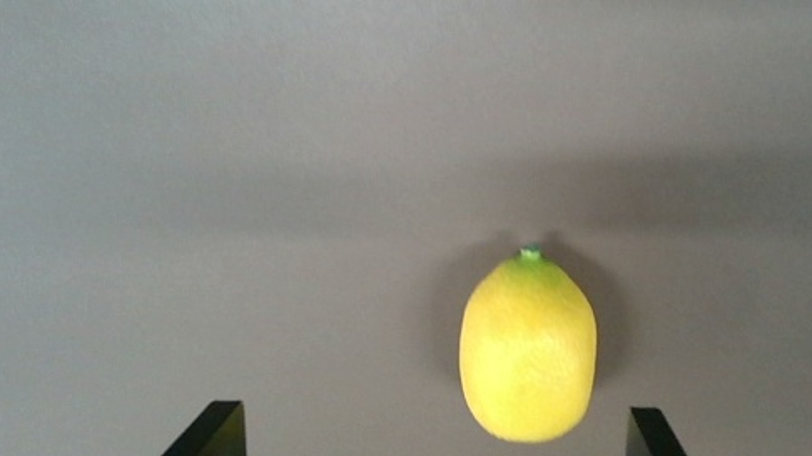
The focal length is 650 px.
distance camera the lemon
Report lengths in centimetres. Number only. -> 27.4
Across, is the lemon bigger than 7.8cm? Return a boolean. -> False
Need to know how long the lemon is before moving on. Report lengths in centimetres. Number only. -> 8.6
